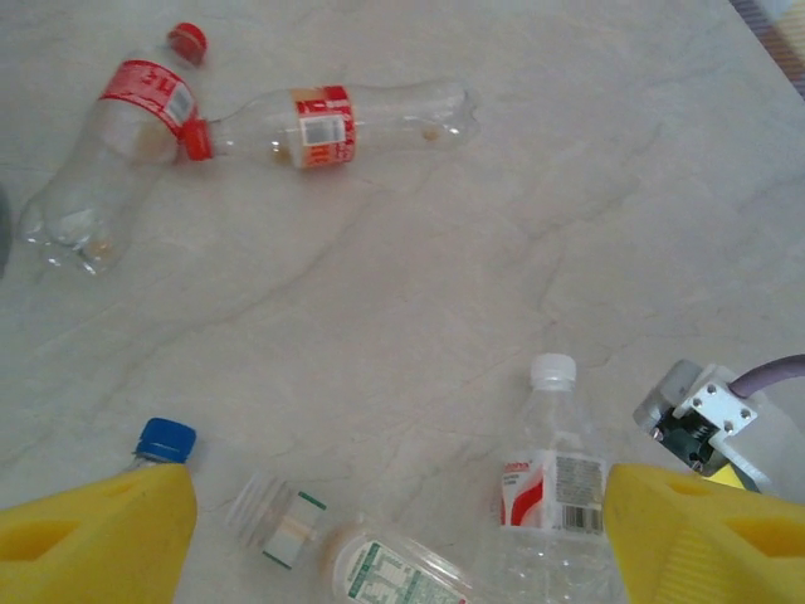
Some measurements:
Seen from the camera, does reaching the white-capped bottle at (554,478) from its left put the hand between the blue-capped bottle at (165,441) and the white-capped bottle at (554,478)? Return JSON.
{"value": "yes"}
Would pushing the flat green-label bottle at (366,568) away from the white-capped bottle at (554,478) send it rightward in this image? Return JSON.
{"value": "no"}
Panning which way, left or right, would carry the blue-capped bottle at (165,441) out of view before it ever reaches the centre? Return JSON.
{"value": "right"}
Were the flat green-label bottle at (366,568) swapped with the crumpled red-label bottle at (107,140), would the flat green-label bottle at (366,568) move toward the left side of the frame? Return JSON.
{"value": "yes"}
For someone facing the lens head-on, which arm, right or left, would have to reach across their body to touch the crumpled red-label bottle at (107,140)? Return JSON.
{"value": "left"}
